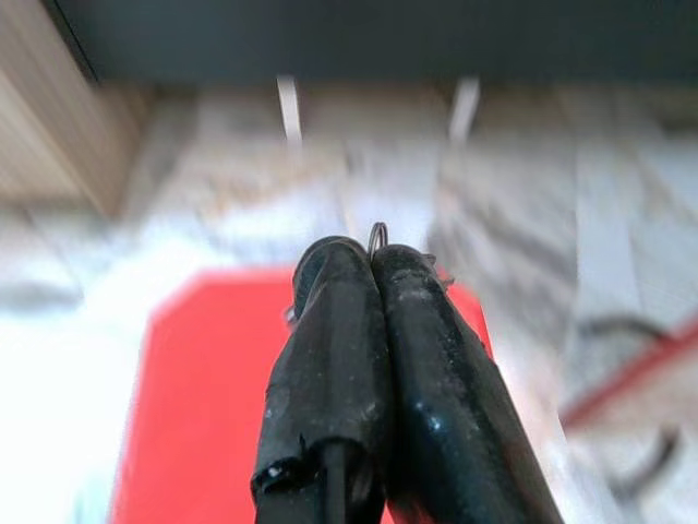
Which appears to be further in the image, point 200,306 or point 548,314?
point 548,314

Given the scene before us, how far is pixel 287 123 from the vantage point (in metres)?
1.046

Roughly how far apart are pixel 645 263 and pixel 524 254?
24.9 centimetres

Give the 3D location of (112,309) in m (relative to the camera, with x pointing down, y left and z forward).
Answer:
(0.107, 0.434, 0.836)

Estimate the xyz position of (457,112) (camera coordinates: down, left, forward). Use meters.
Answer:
(-0.324, -0.268, 1.011)

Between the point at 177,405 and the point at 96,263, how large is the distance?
69.5 cm

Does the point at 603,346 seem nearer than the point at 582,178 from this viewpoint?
Yes

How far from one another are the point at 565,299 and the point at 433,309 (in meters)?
0.894

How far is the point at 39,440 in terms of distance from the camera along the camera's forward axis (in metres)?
0.715

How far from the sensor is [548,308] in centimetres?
83.9

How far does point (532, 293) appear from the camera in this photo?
85.4 centimetres

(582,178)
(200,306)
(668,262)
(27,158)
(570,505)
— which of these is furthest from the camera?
(582,178)

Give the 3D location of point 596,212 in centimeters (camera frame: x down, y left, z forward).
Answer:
(-9.0, -56.0, 95.4)

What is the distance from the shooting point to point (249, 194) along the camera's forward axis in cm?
98.0

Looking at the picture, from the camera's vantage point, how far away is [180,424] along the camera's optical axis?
0.302 meters

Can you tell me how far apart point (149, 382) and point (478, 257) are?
2.355 feet

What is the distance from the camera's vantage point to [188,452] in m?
0.292

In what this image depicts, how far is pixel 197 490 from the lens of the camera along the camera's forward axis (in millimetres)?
279

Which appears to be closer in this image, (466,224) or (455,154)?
(466,224)

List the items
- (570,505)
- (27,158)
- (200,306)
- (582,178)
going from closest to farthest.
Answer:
(200,306)
(570,505)
(27,158)
(582,178)

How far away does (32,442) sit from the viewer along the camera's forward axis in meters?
0.712

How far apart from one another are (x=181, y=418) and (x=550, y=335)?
713mm

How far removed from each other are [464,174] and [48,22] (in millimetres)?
846
